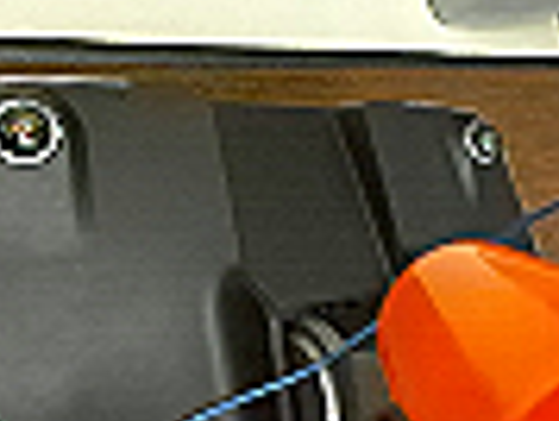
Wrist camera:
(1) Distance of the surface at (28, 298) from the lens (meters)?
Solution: The depth is 0.446 m.
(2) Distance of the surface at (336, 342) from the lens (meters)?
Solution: The depth is 0.432 m.
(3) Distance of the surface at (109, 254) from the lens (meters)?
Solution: The depth is 0.480 m.
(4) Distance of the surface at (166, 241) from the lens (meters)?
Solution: The depth is 0.499 m.
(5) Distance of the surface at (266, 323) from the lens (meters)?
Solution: The depth is 0.469 m.
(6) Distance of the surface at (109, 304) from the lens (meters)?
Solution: The depth is 0.467 m.
